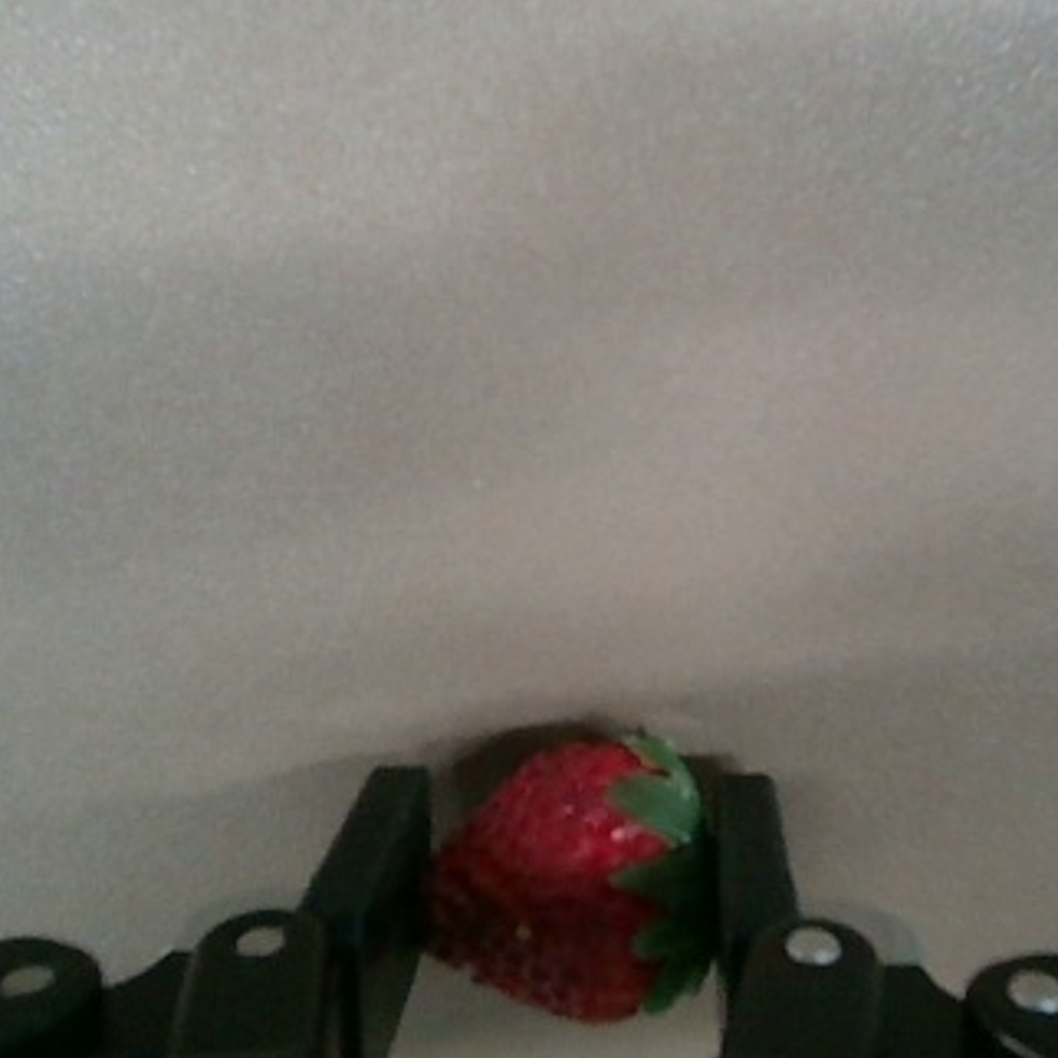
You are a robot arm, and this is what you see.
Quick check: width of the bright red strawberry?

3.2 cm

